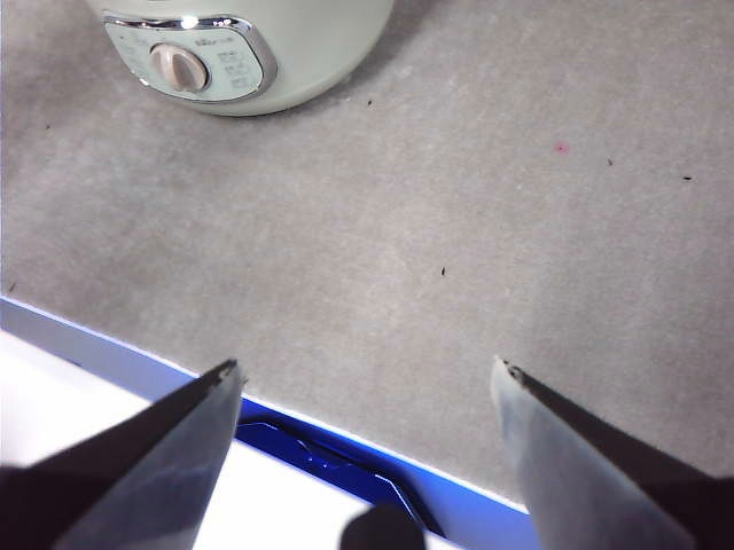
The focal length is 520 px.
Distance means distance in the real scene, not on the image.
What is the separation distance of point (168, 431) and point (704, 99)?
440 mm

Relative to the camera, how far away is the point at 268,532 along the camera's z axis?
0.340m

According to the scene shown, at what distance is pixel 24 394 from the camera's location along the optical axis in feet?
1.266

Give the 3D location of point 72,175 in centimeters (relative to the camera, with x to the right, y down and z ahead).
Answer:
(-26.0, -8.4, 44.6)

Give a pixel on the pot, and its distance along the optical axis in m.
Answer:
(322,59), 0.382 m

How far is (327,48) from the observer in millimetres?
379

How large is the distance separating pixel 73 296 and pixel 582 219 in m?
0.387

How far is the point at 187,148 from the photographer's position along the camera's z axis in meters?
0.441

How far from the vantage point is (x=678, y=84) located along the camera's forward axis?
39.6cm

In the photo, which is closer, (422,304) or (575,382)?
(575,382)

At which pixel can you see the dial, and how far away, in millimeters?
(179, 68), 349 millimeters

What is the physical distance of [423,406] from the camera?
33.9 cm

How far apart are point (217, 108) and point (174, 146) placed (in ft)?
0.225

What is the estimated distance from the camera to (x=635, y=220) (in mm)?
362

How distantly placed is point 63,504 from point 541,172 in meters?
0.375

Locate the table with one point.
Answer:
(459, 206)

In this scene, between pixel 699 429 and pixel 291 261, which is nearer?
pixel 699 429

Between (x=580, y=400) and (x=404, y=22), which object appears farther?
(x=404, y=22)

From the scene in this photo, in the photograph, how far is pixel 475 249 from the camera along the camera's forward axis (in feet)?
1.224

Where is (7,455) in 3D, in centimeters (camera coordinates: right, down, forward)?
(-26.4, 13.1, 37.0)
